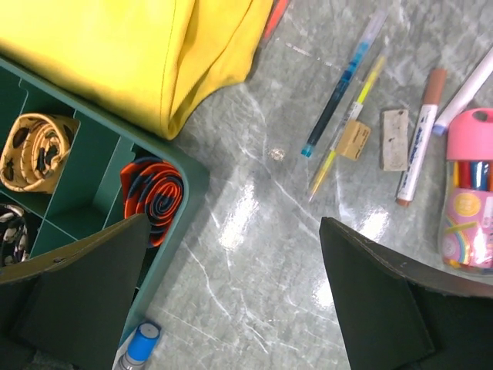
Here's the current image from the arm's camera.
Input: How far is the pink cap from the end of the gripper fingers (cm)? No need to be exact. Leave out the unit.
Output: 21
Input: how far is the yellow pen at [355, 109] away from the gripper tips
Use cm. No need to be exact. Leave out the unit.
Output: 19
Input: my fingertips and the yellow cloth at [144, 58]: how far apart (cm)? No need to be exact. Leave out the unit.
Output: 20
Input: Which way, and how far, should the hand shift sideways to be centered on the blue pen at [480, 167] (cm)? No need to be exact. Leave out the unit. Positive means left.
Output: -19
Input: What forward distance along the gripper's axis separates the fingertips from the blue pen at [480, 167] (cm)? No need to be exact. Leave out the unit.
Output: 8
